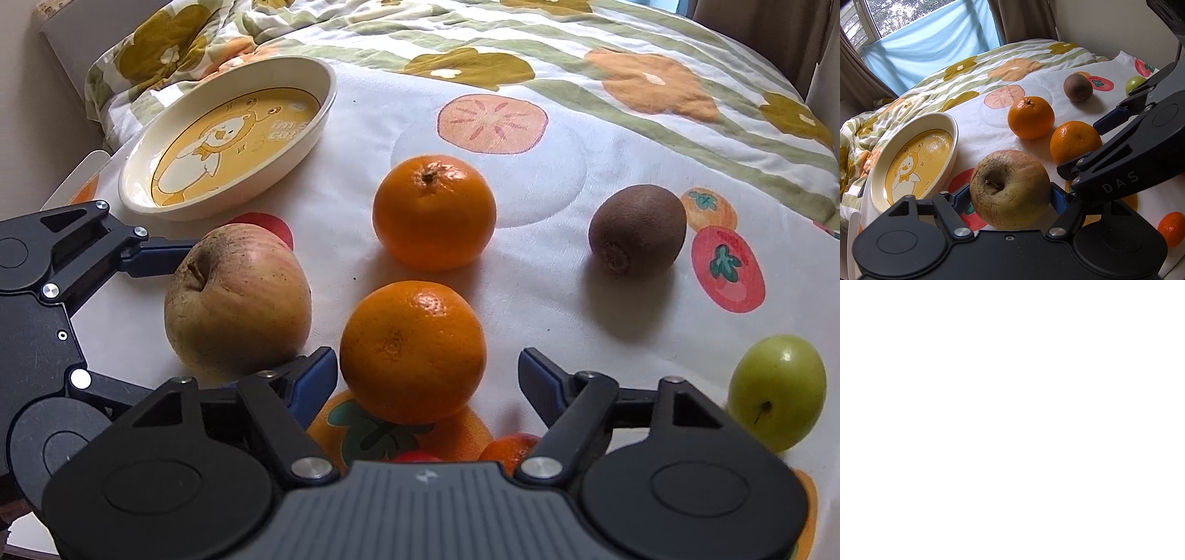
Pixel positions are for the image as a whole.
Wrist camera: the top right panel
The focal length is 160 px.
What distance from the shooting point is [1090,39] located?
0.83 m

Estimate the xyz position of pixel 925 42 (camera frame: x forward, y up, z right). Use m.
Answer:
(1.082, 0.983, -0.773)

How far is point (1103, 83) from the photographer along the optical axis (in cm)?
26.9

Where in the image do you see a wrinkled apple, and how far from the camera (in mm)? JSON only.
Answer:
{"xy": [1010, 189], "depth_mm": 116}

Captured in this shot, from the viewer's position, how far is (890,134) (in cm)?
76.2

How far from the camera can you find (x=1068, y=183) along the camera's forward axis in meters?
0.17

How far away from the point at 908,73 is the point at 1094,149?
1.69 meters

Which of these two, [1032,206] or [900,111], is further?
[900,111]

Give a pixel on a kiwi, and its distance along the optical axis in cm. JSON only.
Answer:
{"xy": [1077, 87], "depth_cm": 23.2}

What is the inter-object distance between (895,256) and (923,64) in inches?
65.17

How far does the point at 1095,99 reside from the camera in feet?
0.81

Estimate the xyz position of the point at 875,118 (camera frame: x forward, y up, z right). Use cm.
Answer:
(88.4, 23.5, -101.8)

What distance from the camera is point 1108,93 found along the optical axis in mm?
248

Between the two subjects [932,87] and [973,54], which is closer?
[932,87]

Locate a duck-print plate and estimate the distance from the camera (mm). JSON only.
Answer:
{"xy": [914, 155], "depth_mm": 260}

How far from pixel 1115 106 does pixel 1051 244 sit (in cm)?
25.9

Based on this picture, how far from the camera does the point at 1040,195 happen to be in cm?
11.7

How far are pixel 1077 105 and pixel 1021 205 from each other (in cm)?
20.5

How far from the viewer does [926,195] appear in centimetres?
16.0

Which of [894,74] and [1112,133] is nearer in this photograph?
[1112,133]
